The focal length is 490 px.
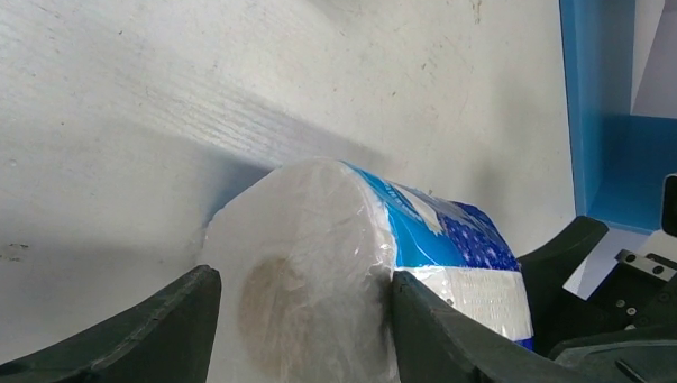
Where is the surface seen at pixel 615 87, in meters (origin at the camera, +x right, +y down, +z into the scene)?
(0.351, -0.132, 0.636)

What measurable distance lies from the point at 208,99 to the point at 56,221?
0.235ft

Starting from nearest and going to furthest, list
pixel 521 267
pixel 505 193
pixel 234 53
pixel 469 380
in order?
pixel 469 380 → pixel 234 53 → pixel 521 267 → pixel 505 193

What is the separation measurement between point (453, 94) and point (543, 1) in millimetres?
163

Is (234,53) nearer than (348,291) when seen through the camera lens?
No

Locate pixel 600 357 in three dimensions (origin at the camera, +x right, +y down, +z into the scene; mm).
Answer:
(123, 78, 228)

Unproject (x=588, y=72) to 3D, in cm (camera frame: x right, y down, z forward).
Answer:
(26.8, -12.7, 53.7)

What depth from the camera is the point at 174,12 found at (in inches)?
6.83

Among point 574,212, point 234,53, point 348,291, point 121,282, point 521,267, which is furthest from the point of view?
point 574,212

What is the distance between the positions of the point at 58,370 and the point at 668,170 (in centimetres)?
77.4

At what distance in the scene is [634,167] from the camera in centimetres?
68.9

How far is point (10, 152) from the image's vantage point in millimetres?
141

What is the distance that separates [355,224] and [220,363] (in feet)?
0.207

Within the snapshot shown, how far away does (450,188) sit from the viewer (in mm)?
366

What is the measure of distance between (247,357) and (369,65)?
0.172m

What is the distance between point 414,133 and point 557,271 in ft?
0.438

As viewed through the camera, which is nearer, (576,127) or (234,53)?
(234,53)

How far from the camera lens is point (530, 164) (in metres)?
0.492

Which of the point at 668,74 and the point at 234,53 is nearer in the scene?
the point at 234,53

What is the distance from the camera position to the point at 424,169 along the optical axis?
0.331 m

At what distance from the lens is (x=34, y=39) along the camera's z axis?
14.0 cm

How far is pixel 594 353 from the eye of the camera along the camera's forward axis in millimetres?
226

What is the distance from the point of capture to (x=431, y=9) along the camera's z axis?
0.981 ft
